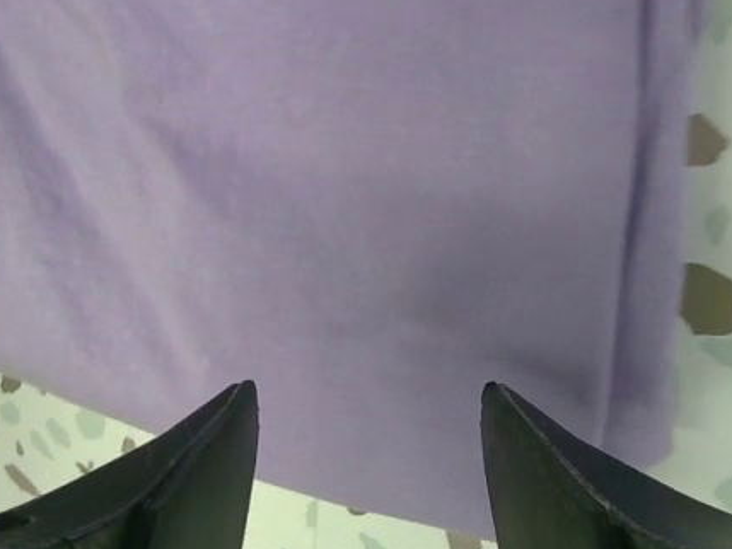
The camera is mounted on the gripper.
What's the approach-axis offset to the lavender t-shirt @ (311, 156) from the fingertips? 78 mm.
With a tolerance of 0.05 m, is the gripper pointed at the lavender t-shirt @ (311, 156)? Yes.
